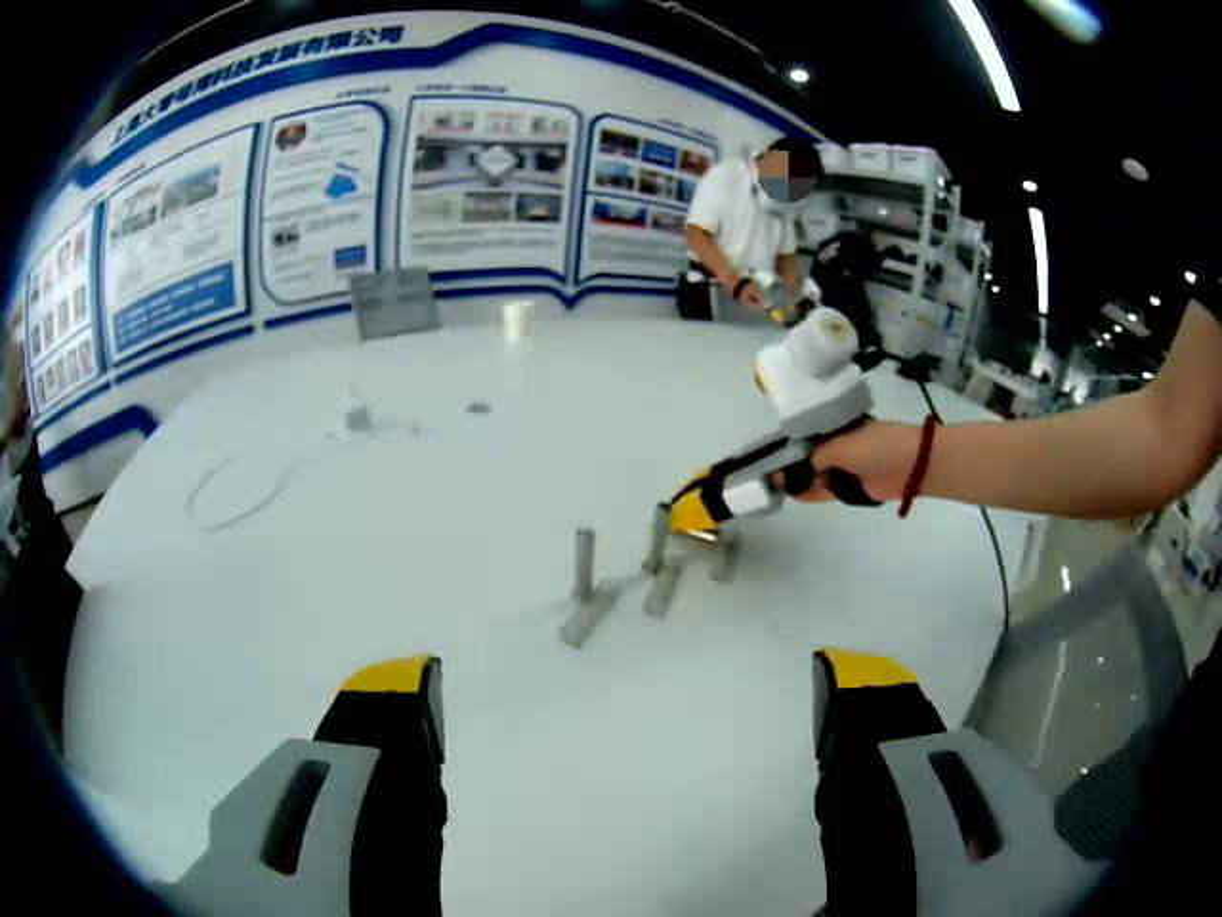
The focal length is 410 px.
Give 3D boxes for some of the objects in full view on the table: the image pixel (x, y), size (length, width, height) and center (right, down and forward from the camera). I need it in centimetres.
1. gray metal cylinder: [583, 593]; [1.1, 0.7, 5.7]; [-1.8, 7.2, 25.0] cm

